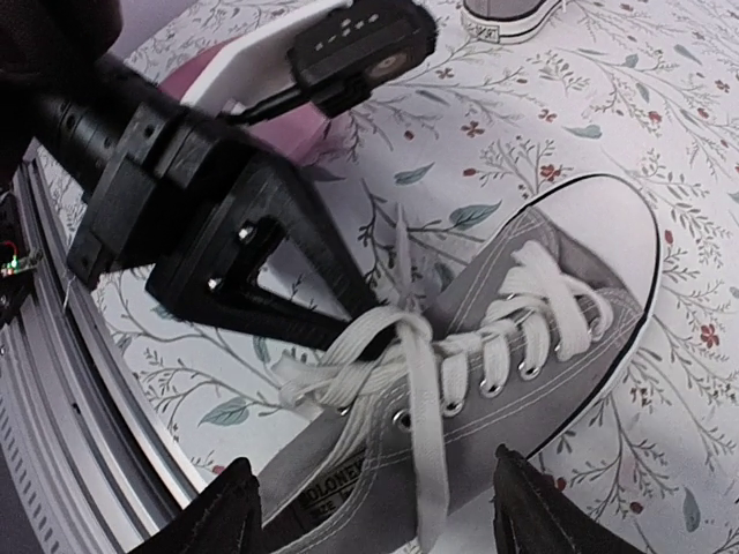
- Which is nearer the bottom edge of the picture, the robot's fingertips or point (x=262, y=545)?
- Point (x=262, y=545) is nearer the bottom of the picture than the robot's fingertips.
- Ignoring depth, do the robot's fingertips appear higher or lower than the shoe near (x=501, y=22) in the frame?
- In the frame, the robot's fingertips appear lower than the shoe near (x=501, y=22).
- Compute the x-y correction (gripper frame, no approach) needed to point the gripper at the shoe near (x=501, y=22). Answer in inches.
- Move 4.0 in right and 6.2 in up.
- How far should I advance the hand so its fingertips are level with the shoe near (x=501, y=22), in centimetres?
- 24.8 cm more.
